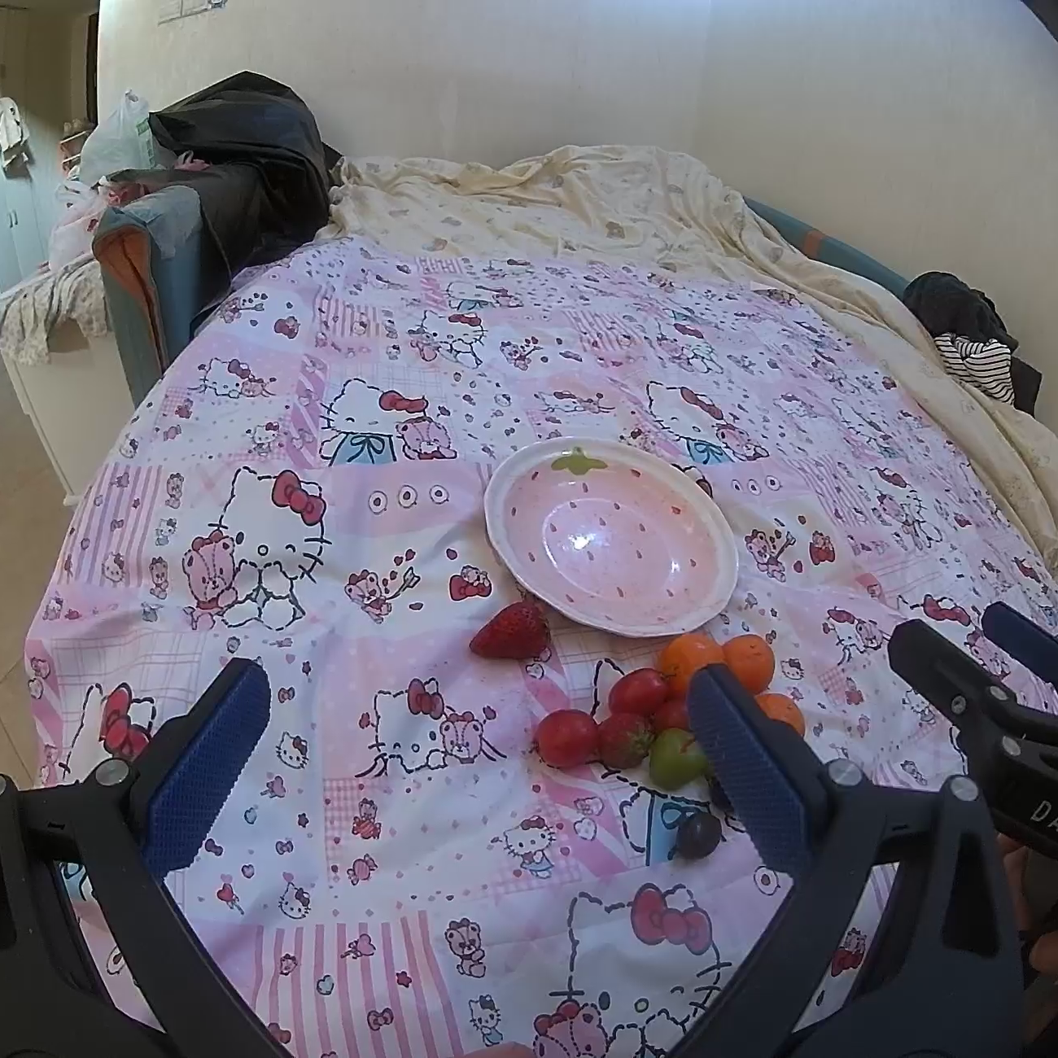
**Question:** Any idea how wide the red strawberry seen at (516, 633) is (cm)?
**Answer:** 3.9 centimetres

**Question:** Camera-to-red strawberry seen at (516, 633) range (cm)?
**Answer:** 28.3 centimetres

